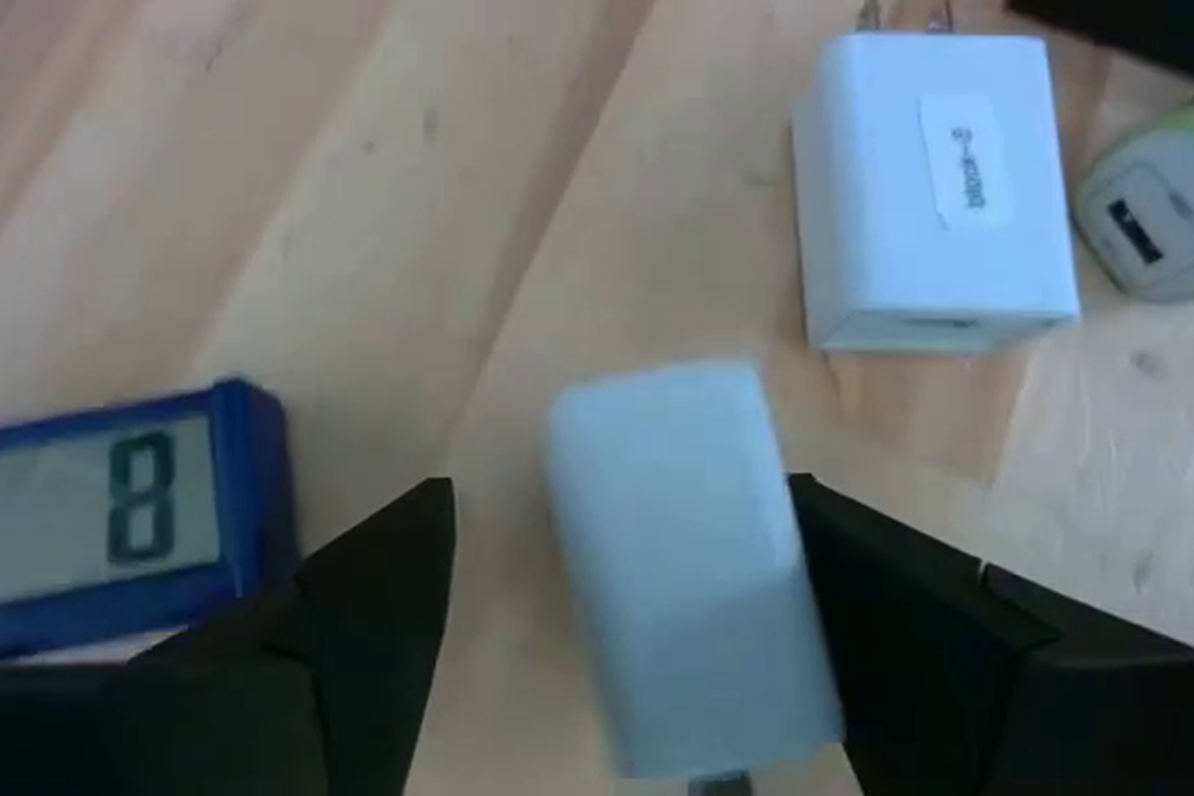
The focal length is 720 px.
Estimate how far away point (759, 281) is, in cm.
12.8
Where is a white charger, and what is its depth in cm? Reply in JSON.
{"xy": [929, 184], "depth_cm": 10.7}
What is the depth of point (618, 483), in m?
0.084
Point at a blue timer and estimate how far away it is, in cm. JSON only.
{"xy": [65, 531], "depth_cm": 10.7}
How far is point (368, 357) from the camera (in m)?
0.125
